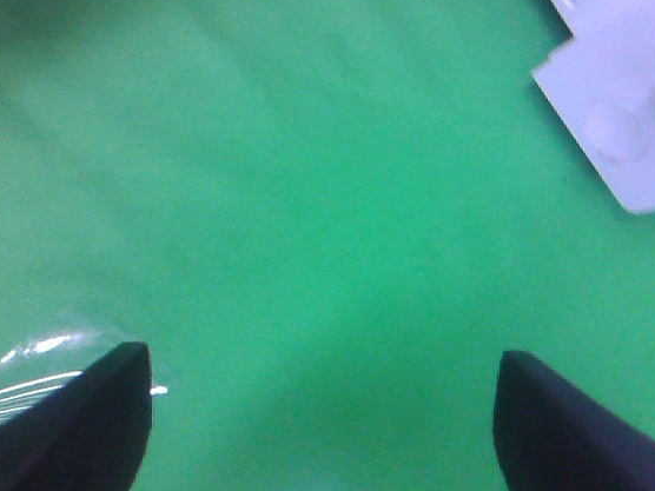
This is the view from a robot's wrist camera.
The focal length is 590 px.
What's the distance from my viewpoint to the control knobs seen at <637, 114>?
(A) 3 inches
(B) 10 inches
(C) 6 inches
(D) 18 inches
(B)
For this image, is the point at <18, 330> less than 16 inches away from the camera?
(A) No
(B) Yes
(B)
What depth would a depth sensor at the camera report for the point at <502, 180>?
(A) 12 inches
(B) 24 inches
(A)
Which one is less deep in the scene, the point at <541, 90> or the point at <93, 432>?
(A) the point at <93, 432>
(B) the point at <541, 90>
(A)
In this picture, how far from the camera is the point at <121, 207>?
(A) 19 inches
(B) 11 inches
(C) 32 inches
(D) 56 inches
(B)
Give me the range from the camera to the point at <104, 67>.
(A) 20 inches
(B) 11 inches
(B)
